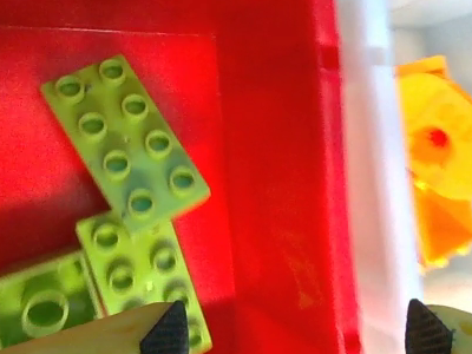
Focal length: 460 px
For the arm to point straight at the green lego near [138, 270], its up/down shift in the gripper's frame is 3.8 cm down.
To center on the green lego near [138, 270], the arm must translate left.
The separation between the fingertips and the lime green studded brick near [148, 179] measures 8.7 cm.
